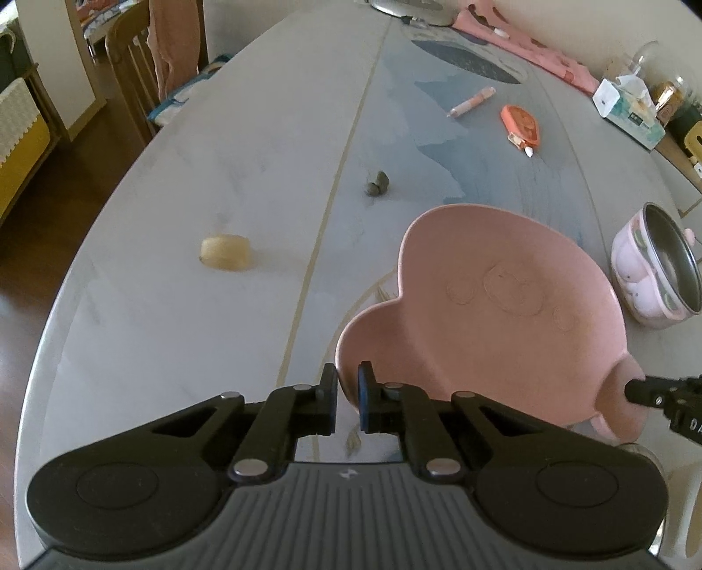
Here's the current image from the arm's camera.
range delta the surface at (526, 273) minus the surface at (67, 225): -0.79 metres
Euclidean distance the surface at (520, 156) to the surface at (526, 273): 0.17 metres
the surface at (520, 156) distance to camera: 0.31 metres
